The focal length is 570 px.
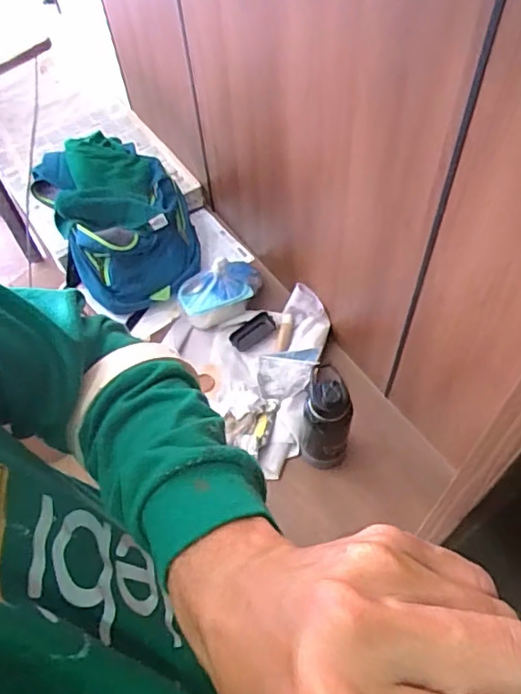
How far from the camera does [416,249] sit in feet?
2.788

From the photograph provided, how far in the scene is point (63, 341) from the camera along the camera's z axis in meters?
0.320

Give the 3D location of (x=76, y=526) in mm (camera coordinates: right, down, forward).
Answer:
(-97, 94, 300)

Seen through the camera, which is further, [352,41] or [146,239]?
[146,239]

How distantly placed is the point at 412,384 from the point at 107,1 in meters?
1.145

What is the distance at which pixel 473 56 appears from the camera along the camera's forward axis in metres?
0.591

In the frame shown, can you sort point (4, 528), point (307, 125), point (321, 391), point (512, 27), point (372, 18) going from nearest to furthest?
point (4, 528) → point (512, 27) → point (372, 18) → point (321, 391) → point (307, 125)

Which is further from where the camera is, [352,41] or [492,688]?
[352,41]

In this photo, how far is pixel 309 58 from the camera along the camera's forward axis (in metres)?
0.927

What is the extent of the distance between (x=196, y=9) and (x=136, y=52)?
1.186 ft

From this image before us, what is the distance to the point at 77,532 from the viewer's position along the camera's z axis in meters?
0.302

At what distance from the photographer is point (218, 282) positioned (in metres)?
1.218

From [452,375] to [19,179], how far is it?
1098 millimetres

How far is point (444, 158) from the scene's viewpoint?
0.711m

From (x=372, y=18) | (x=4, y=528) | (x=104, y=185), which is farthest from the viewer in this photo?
(x=104, y=185)

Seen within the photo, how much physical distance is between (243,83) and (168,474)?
3.422 ft

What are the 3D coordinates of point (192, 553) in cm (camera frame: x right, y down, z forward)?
(-2.8, 8.5, 23.7)

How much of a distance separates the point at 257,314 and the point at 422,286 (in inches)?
17.85

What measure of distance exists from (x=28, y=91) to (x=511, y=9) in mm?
1326

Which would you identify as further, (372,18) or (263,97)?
(263,97)

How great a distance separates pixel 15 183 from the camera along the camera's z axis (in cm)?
138.2

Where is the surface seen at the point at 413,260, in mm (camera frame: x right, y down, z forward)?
(235, -135, 877)

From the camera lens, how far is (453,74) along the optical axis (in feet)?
2.050
